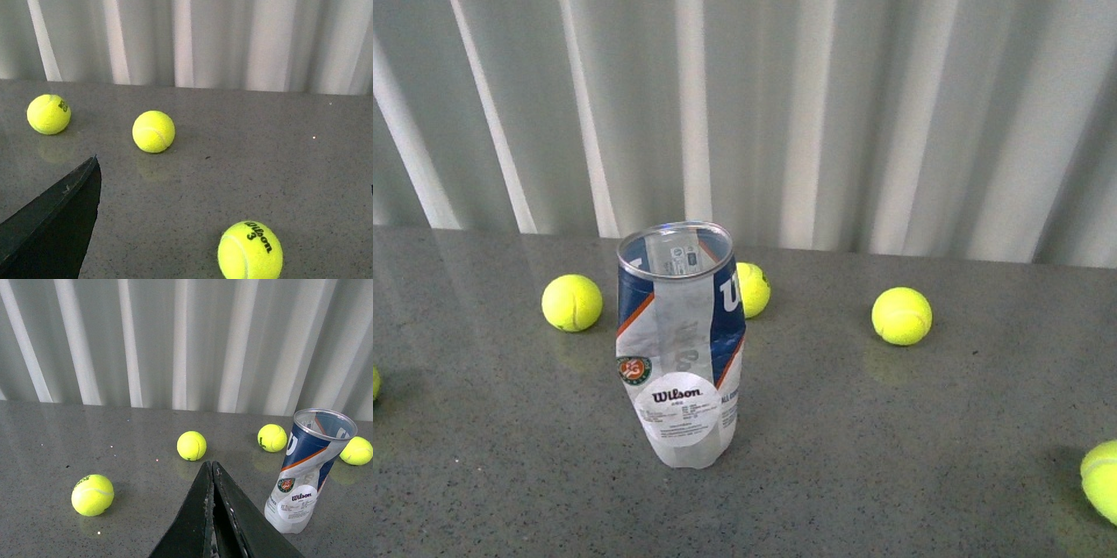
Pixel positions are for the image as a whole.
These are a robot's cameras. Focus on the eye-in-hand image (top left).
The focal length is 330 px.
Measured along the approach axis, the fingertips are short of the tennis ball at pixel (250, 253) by 122 millimeters.
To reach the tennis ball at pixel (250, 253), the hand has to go right.
